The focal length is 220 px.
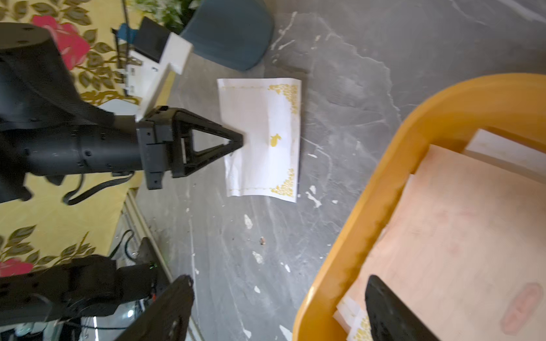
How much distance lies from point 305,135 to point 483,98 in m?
0.175

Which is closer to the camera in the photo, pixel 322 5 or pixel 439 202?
pixel 439 202

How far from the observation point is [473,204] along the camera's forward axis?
0.504ft

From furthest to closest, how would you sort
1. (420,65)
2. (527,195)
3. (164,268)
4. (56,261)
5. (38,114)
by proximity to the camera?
(56,261)
(164,268)
(420,65)
(38,114)
(527,195)

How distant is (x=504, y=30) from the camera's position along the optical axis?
175 mm

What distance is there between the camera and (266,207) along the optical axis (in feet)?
1.009

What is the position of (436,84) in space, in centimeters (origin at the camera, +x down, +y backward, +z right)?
(-7.4, -20.0, 15.0)

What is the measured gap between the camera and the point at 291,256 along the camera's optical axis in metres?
0.271

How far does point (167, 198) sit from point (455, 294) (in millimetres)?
504

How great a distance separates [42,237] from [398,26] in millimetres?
844

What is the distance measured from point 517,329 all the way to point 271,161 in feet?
0.770

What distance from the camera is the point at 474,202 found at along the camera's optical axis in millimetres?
153

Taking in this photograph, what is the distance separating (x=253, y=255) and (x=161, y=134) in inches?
7.86

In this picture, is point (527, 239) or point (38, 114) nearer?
point (527, 239)

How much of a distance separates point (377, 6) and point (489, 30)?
0.112 m

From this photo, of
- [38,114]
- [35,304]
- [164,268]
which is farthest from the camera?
[164,268]

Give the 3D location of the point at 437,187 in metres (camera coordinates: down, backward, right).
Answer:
(0.012, -0.167, 0.125)

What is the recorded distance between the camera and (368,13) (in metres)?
0.253

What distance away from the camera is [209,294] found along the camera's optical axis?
1.181 ft

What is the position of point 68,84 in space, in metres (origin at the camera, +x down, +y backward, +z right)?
(-0.059, -0.159, -0.150)

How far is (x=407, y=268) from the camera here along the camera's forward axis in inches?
6.86

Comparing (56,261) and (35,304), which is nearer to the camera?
(35,304)

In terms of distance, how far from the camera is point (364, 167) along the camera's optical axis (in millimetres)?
231
